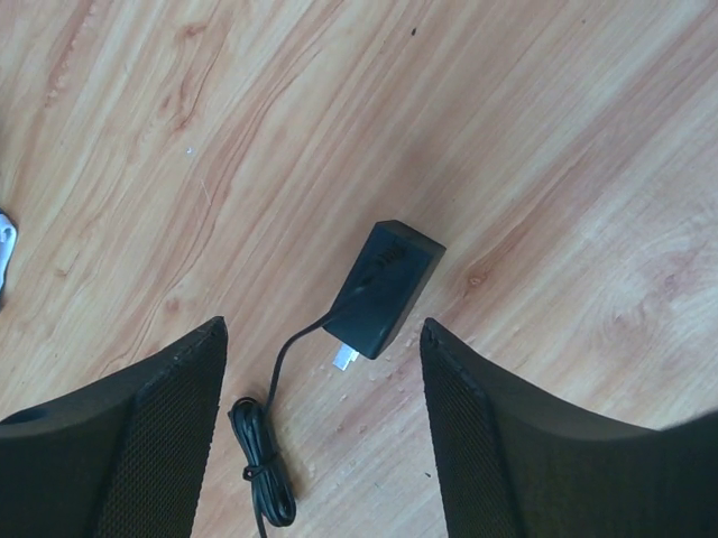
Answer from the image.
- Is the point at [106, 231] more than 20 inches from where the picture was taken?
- No.
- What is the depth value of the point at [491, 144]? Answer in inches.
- About 7.8 inches.
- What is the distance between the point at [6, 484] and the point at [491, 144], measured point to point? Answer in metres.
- About 0.189 metres.
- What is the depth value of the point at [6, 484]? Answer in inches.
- About 2.0 inches.
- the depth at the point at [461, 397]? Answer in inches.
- About 3.7 inches.
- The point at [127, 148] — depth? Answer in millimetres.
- About 256 millimetres.
